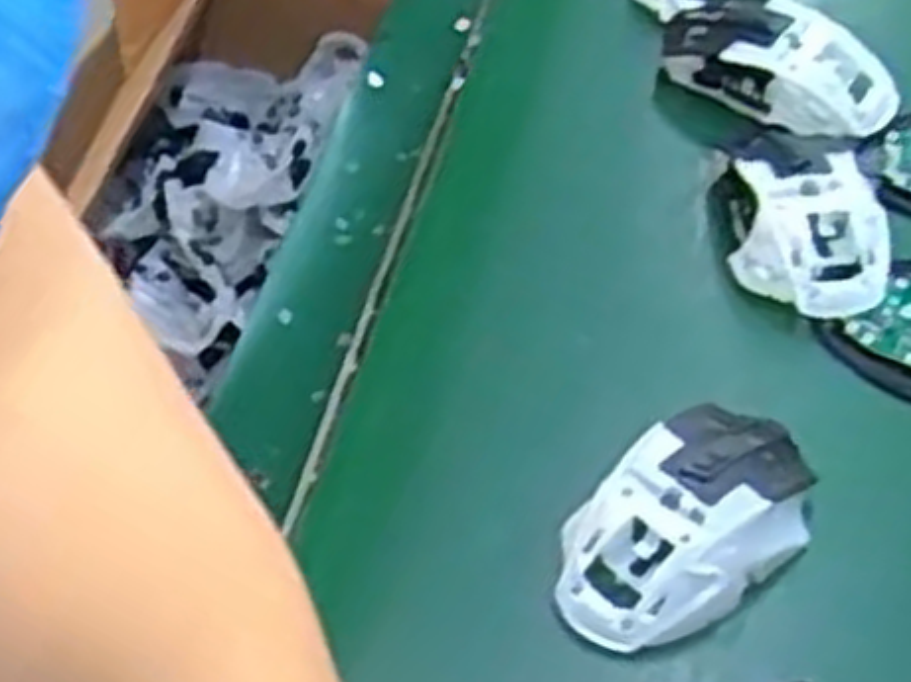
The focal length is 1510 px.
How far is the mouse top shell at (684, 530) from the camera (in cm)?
57.0
